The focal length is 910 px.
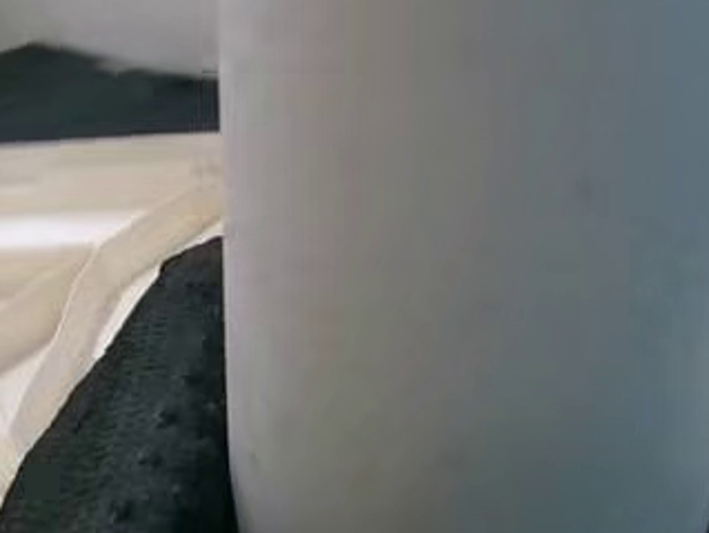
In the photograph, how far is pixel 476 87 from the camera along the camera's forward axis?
5.3 cm

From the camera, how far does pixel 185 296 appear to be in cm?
7.5

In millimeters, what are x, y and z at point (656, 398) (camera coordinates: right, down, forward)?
(19, 8, 57)

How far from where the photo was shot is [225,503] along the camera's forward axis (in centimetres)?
6.4

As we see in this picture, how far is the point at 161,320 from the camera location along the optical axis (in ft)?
0.240

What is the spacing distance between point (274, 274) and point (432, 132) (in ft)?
0.043

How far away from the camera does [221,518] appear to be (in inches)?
2.48

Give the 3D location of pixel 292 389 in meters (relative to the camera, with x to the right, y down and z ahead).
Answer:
(-0.004, 0.008, 0.057)

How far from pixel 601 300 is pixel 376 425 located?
15 mm

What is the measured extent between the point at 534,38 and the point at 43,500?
0.042 m

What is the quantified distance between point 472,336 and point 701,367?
0.016 meters

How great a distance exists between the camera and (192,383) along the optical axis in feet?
0.217

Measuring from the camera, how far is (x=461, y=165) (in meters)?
0.054

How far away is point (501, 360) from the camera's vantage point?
0.177 feet

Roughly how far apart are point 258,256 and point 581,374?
21mm

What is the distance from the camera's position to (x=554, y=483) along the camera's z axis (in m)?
0.056

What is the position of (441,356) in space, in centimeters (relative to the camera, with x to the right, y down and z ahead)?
(0.5, 0.5, 5.4)

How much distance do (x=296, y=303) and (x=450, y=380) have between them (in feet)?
0.034
